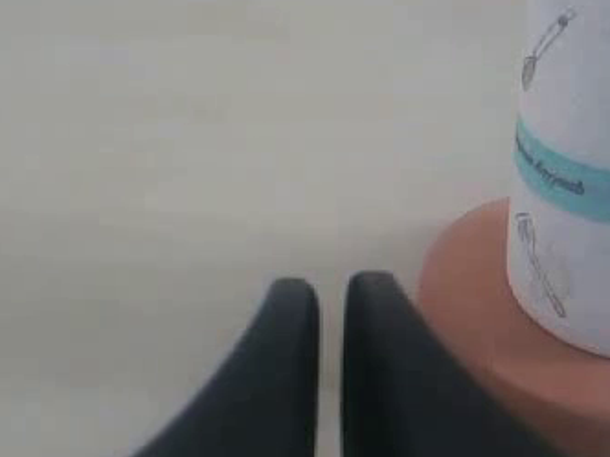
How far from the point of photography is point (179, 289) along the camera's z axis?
397 mm

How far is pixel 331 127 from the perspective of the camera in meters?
0.496

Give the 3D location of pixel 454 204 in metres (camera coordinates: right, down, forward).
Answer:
(0.073, -0.012, 0.437)

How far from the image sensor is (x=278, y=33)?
0.588 meters

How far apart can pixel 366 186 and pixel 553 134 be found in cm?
18.9

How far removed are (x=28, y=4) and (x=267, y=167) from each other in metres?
0.277

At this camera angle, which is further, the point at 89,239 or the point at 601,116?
the point at 89,239

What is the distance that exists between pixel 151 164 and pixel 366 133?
0.381ft

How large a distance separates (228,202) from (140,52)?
17.6 centimetres

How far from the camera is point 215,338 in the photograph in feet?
1.227

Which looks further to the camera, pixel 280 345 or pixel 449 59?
pixel 449 59

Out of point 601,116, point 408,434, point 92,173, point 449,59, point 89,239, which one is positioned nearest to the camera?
point 408,434

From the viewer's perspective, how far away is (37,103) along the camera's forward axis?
52.6cm

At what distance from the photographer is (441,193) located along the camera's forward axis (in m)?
0.444

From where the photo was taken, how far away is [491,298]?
354 millimetres

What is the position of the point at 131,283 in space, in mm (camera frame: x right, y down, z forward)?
(-76, 24, 402)

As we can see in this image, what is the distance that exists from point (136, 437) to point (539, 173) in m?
0.172

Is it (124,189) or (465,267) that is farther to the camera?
(124,189)

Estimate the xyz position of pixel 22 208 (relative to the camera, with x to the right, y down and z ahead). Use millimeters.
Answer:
(-137, -10, 447)

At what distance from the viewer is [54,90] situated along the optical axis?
537mm

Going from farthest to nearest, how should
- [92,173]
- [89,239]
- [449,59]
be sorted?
[449,59] → [92,173] → [89,239]

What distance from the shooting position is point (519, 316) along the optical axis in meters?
0.344
